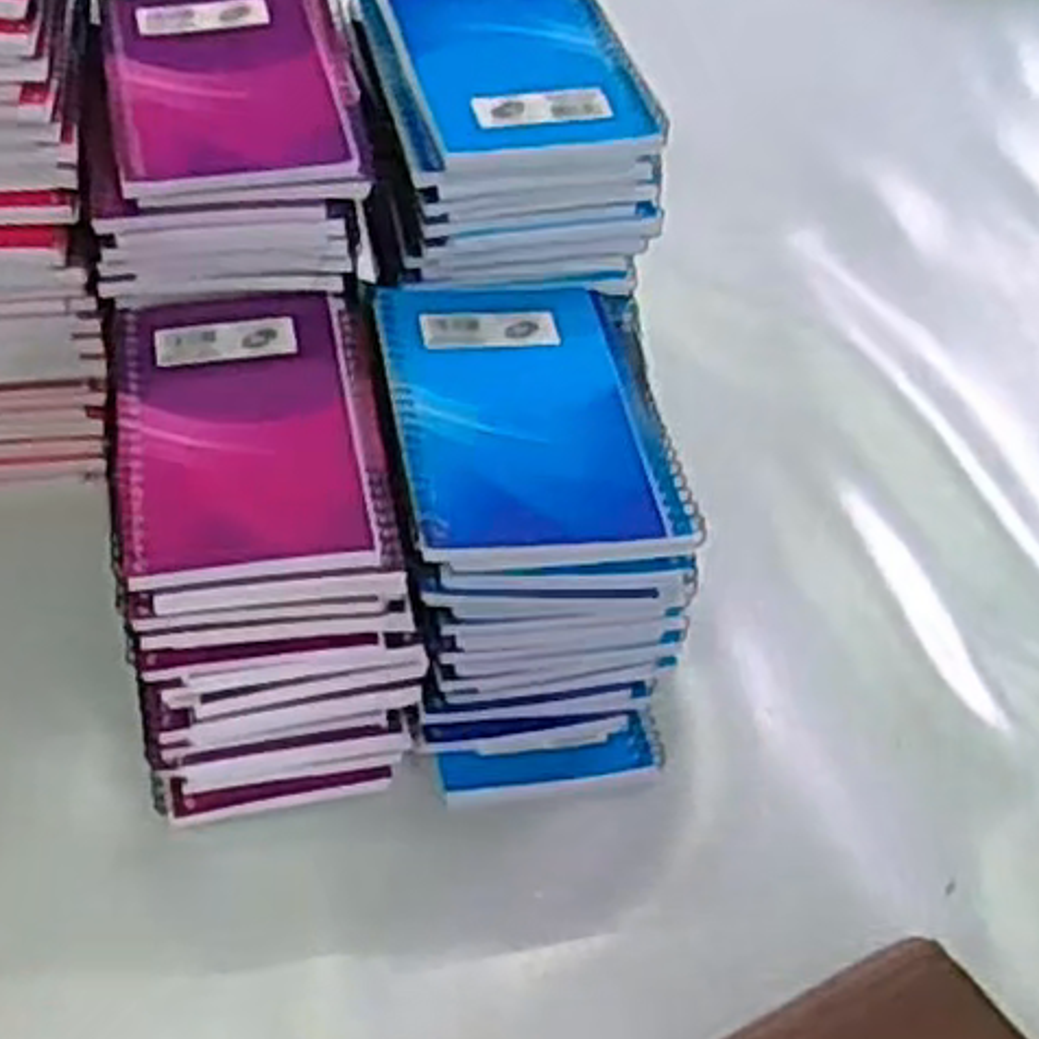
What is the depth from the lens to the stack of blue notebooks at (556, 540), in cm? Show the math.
Edge pixels: (522, 289), (578, 784)
True size parallel to the image plane ≈ 18.8 cm
Size in pixels = √((578 - 522)² + (784 - 289)²) = 498 px
Focal length ≈ 1410 px
Distance = focal length × true size / size in pixels = 1410 × 18.8 / 498 = 53.2 cm
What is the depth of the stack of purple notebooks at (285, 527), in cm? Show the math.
Edge pixels: (215, 298), (308, 803)
True size parallel to the image plane ≈ 19.1 cm
Size in pixels = √((308 - 215)² + (803 - 298)²) = 513 px
Distance = focal length × true size / size in pixels = 1410 × 19.1 / 513 = 52.5 cm
